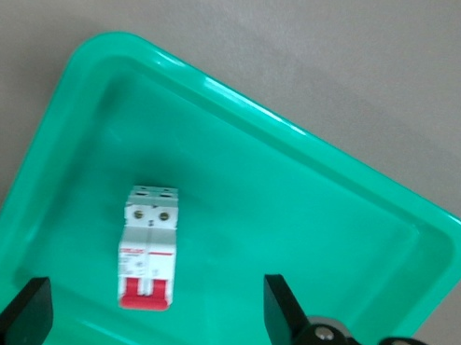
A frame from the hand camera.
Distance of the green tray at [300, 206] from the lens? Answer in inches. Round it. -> Roughly 11 inches.
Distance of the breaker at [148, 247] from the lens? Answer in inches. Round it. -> Roughly 9 inches.
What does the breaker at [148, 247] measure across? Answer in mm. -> Roughly 36 millimeters.
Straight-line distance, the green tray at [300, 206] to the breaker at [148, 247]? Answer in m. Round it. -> Roughly 0.13 meters.
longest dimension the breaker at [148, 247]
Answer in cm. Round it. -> Roughly 9 centimeters.
